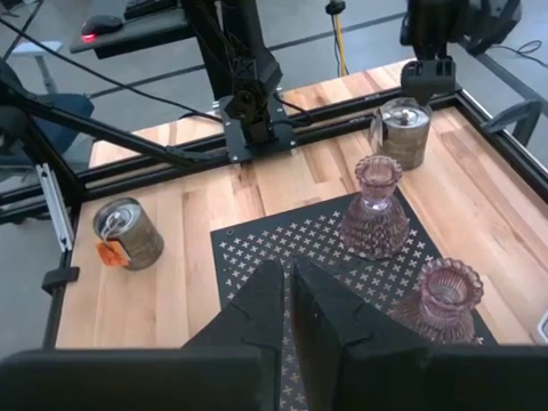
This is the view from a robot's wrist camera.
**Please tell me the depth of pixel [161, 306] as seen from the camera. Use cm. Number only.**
52.1

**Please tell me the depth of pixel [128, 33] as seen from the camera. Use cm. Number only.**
102.4

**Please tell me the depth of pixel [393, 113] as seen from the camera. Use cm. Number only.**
57.5

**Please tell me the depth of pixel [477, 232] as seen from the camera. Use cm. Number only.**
52.8

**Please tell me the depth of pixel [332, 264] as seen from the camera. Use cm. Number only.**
37.4

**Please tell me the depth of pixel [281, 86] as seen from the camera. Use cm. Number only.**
231.2

